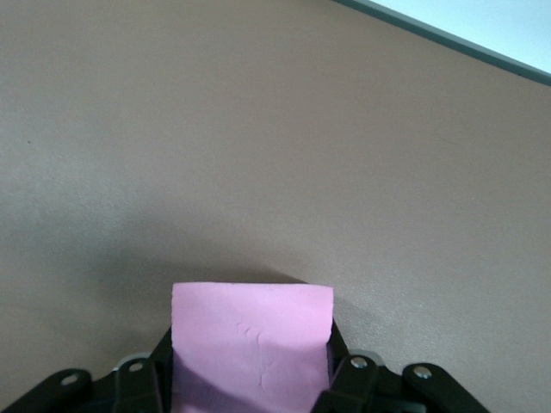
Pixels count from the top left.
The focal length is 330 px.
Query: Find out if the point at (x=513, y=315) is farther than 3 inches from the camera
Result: yes
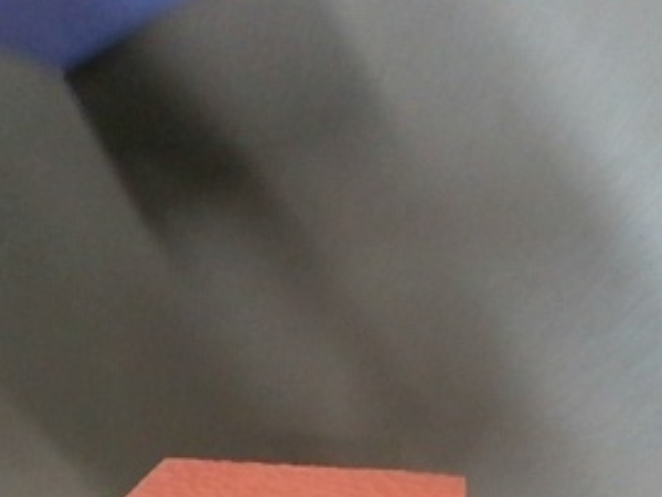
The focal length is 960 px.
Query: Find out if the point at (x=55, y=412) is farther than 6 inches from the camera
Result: yes
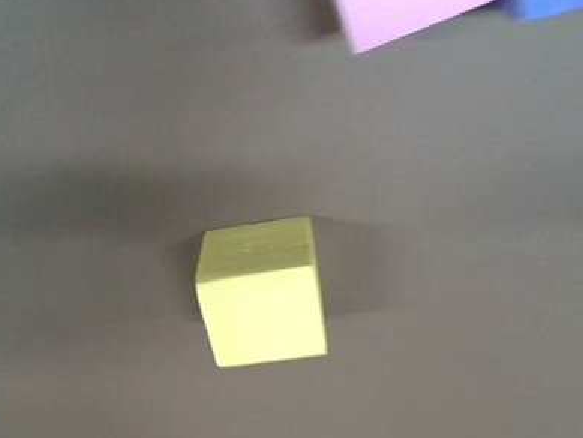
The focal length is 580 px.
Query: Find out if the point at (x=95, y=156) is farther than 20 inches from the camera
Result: no
